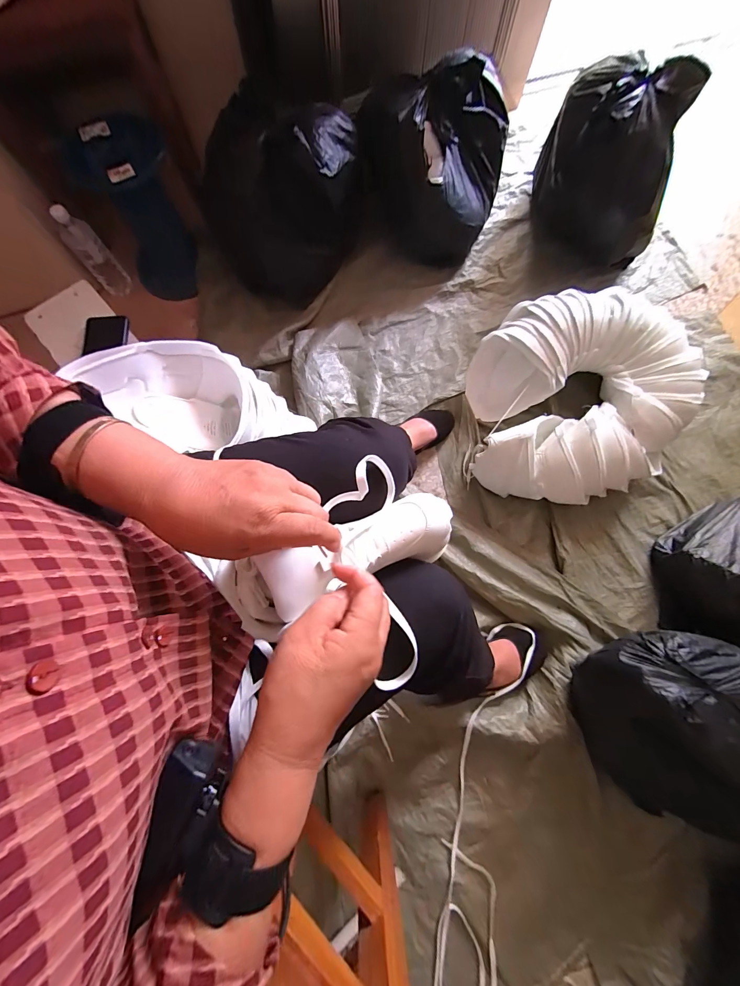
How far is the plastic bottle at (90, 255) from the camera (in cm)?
82.2
